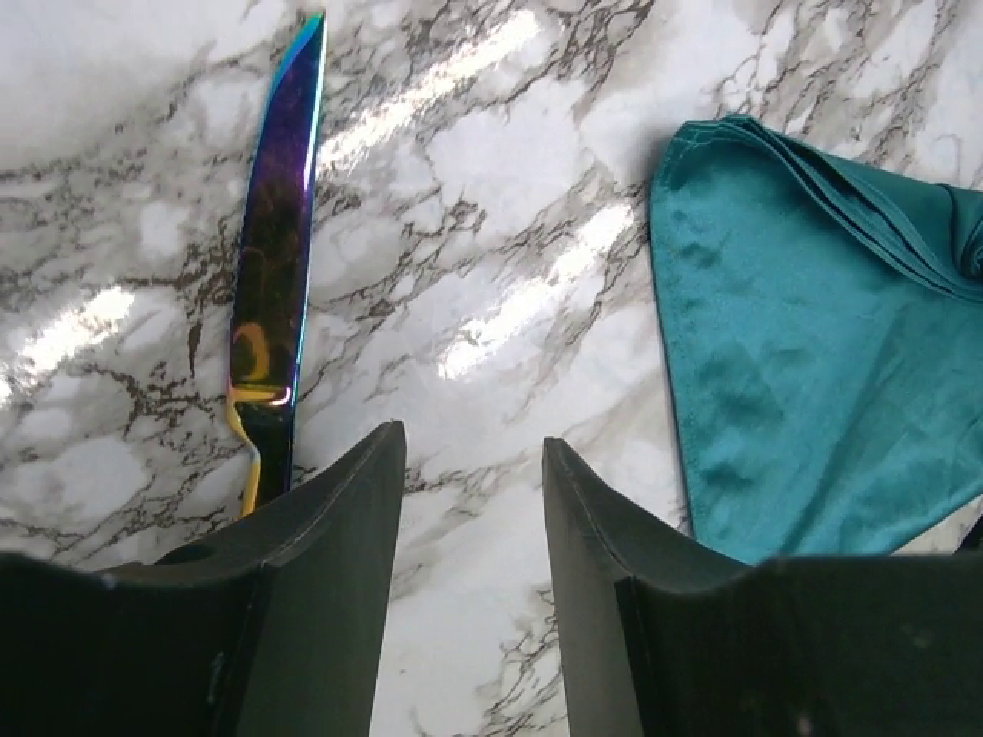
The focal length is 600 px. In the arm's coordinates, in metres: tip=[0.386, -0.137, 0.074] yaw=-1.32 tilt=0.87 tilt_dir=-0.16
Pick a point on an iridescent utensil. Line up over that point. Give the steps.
Iridescent utensil: pixel (274, 241)
Spot straight below the gripper: (406, 419)
Gap right in the picture ≈ -0.040 m
Gap up in the picture ≈ 0.055 m
Picture right, in the arm's axes = (cos(yaw), sin(yaw)) = (cos(-1.32), sin(-1.32)) = (0.248, -0.969)
Picture up, in the arm's axes = (-sin(yaw), cos(yaw)) = (0.969, 0.248)
Move = gap right × picture right + gap up × picture up = -0.040 × (0.248, -0.969) + 0.055 × (0.969, 0.248) = (0.043, 0.052) m
New position = tip + move = (0.386, -0.137) + (0.043, 0.052) = (0.429, -0.085) m
Distance to move = √(0.043² + 0.052²) = 0.067 m
Lined up to begin with (within 0.02 m)? 0.067 ≥ 0.02, so no
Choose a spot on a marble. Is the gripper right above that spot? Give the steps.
Marble: pixel (496, 131)
Spot straight below the gripper: (406, 419)
Gap right in the picture ≈ 0.031 m
Gap up in the picture ≈ 0.094 m
Picture right, in the arm's axes = (cos(yaw), sin(yaw)) = (cos(-1.32), sin(-1.32)) = (0.248, -0.969)
Picture up, in the arm's axes = (-sin(yaw), cos(yaw)) = (0.969, 0.248)
Move = gap right × picture right + gap up × picture up = 0.031 × (0.248, -0.969) + 0.094 × (0.969, 0.248) = (0.099, -0.007) m
New position = tip + move = (0.386, -0.137) + (0.099, -0.007) = (0.485, -0.144) m
Distance to move = √(0.099² + (-0.007)²) = 0.099 m
Lined up (within 0.02 m)? 0.099 ≥ 0.02, so no
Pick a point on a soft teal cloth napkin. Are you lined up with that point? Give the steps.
Soft teal cloth napkin: pixel (820, 284)
Spot straight below the gripper: (406, 419)
Gap right in the picture ≈ 0.201 m
Gap up in the picture ≈ 0.048 m
Picture right, in the arm's axes = (cos(yaw), sin(yaw)) = (cos(-1.32), sin(-1.32)) = (0.248, -0.969)
Picture up, in the arm's axes = (-sin(yaw), cos(yaw)) = (0.969, 0.248)
Move = gap right × picture right + gap up × picture up = 0.201 × (0.248, -0.969) + 0.048 × (0.969, 0.248) = (0.096, -0.183) m
New position = tip + move = (0.386, -0.137) + (0.096, -0.183) = (0.482, -0.320) m
Distance to move = √(0.096² + (-0.183)²) = 0.207 m
Lined up (within 0.02 m)? 0.207 ≥ 0.02, so no
